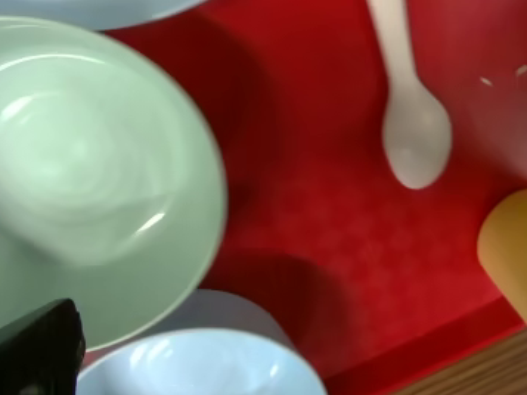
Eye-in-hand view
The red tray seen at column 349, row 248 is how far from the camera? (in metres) 0.24
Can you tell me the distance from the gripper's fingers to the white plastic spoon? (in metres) 0.14
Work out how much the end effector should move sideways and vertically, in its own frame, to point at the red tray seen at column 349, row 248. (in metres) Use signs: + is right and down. 0.02, 0.08
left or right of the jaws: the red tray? right
